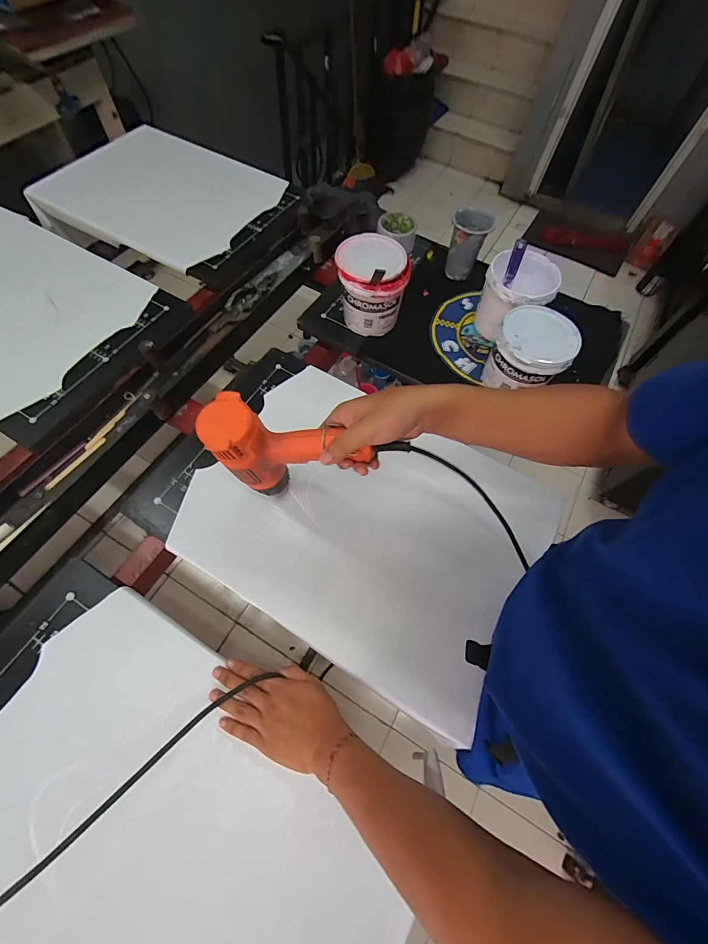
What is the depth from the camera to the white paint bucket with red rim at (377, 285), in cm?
70.3
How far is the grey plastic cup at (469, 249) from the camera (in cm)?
77.2
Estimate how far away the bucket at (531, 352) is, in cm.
64.8
